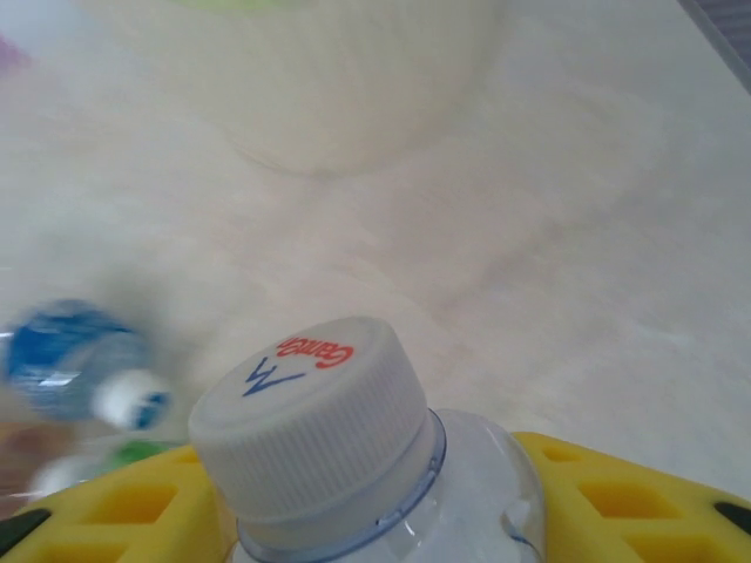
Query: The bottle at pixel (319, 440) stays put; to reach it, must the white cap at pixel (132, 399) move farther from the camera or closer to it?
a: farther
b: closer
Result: b
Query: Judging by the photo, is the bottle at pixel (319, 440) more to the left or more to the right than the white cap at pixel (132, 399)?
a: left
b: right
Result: b
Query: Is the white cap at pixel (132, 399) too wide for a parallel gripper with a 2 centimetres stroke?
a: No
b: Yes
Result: b
